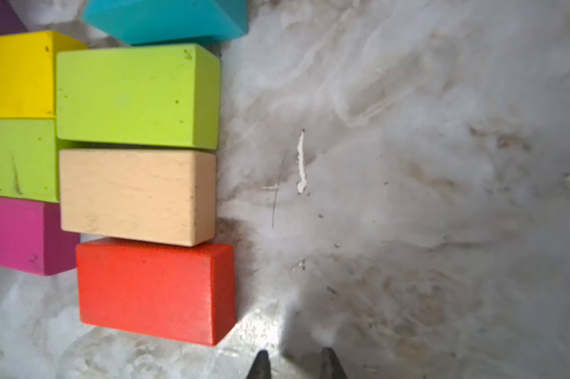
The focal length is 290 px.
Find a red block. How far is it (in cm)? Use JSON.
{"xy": [153, 289], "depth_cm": 10.0}
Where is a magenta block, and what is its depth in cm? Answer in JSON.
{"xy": [9, 233], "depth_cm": 11.9}
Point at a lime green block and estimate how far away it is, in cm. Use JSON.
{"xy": [136, 95], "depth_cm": 9.6}
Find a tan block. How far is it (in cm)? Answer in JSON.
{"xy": [130, 194], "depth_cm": 10.1}
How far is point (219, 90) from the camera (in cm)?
10.3
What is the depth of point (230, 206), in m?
0.11
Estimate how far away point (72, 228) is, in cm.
11.0
